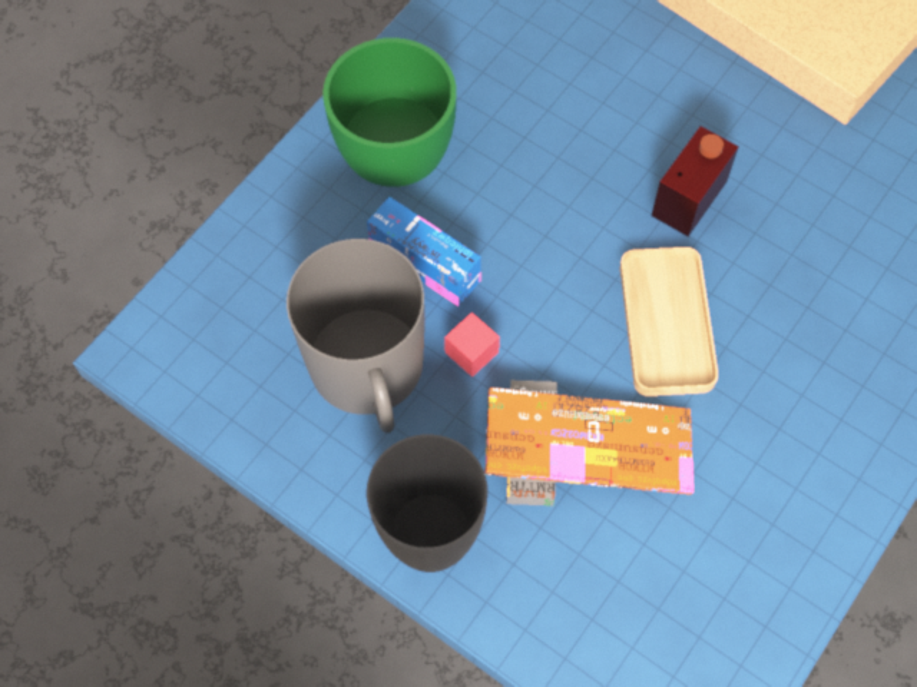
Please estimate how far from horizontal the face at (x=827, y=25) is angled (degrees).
About 0 degrees.
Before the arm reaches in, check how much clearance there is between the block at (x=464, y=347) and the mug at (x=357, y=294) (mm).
About 16 mm.
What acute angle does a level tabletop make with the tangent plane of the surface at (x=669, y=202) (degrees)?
About 90 degrees.
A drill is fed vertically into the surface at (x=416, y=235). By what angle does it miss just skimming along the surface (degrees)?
About 90 degrees.
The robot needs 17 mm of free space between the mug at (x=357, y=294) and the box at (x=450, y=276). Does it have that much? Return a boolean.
True
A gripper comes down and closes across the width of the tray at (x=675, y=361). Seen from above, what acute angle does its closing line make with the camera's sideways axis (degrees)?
About 2 degrees.
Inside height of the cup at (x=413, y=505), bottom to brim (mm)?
About 91 mm.
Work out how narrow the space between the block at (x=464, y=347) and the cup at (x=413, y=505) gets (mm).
About 92 mm.
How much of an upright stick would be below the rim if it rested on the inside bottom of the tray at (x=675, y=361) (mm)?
About 10 mm.
